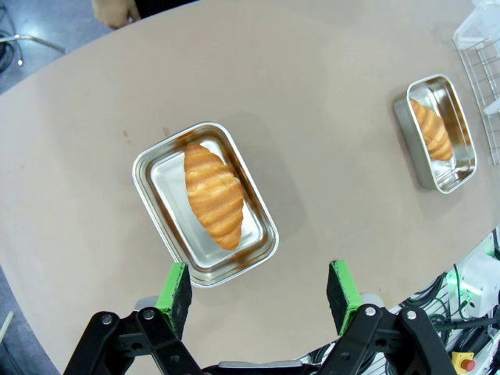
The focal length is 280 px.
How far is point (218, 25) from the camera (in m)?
0.37
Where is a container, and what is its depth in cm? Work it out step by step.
Location: (158, 175)
Edge pixels: (171, 137), (239, 274)
Size in pixels = √((239 - 171)² + (274 - 137)²) = 153 px
Actual size ≈ 19.6 cm
Depth = focal length · actual size / size in pixels = 280 · 19.6 / 153 = 35.9 cm
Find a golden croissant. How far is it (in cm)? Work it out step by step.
Location: (214, 189)
Edge pixels: (211, 152), (218, 243)
Size in pixels = √((218 - 211)² + (243 - 152)²) = 91 px
Actual size ≈ 11.7 cm
Depth = focal length · actual size / size in pixels = 280 · 11.7 / 91 = 36.0 cm
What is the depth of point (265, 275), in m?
0.40
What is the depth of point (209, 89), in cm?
37.4
